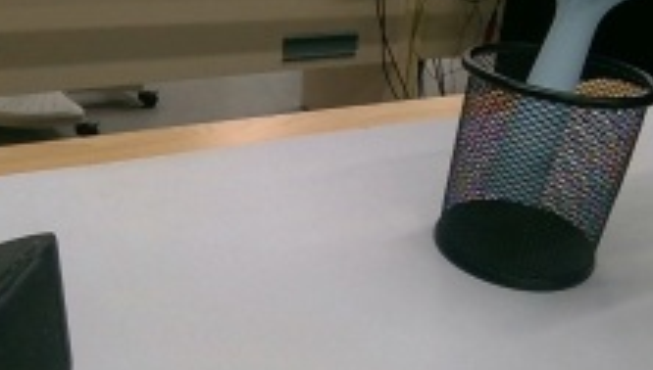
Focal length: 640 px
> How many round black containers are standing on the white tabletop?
There is one round black container on the tabletop.
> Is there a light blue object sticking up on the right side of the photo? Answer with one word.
Yes
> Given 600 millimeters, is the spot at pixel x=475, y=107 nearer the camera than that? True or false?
true
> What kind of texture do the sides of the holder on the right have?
Its sides have a fine mesh texture full of tiny holes.
